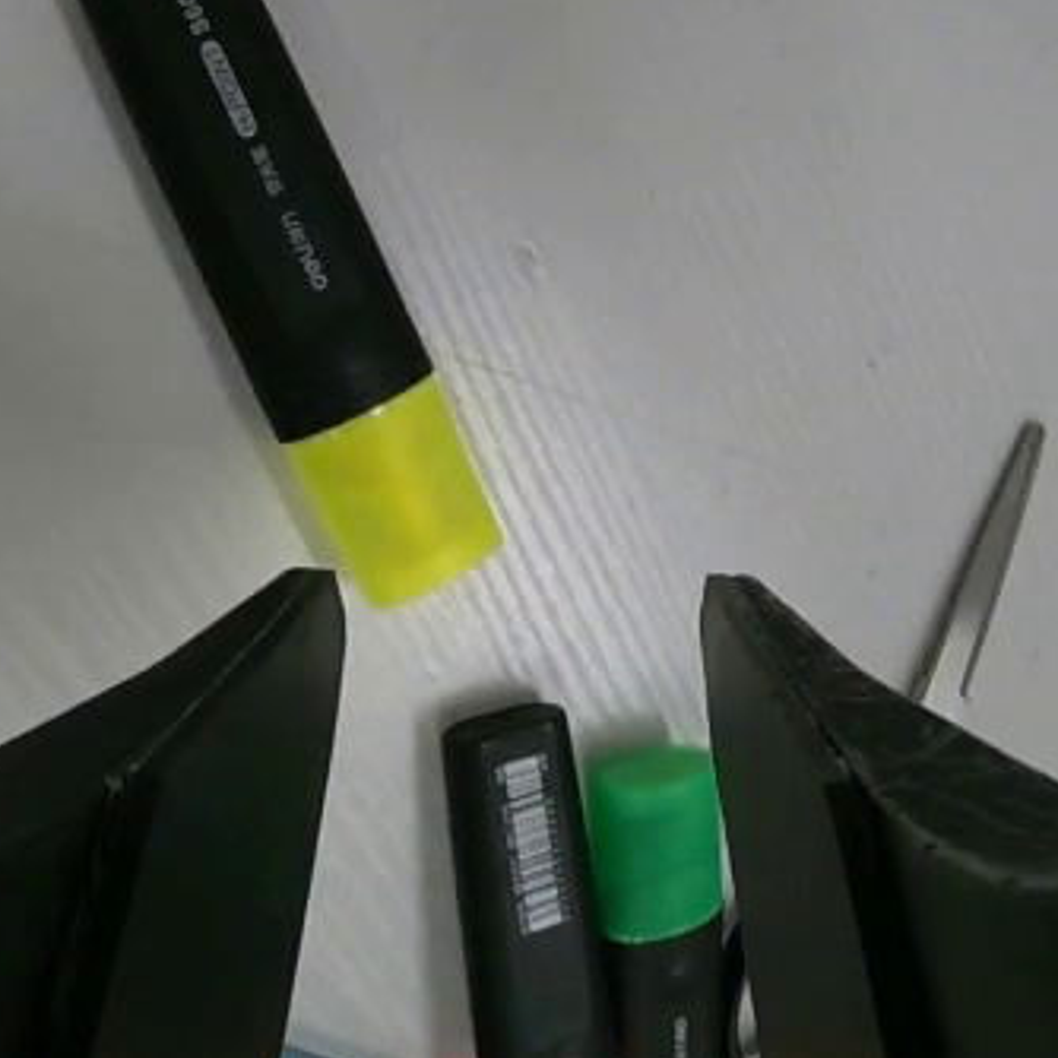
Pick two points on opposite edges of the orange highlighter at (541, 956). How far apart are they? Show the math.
Actual size ≈ 2.5 cm
Endpoints: (468, 966), (603, 949)
Size in the image = sqrt((603 - 468)^2 + (966 - 949)^2) = 136 px
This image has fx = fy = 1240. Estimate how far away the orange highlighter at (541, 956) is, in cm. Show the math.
Depth = focal length * actual size / size in the image = 1240 * 2.5 / 136 = 22.8 cm
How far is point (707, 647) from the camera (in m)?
0.147
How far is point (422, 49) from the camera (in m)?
0.201
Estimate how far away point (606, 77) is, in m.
0.216
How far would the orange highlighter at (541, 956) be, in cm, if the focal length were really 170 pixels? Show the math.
Depth = focal length * actual size / size in the image = 170 * 2.5 / 136 = 3.1 cm
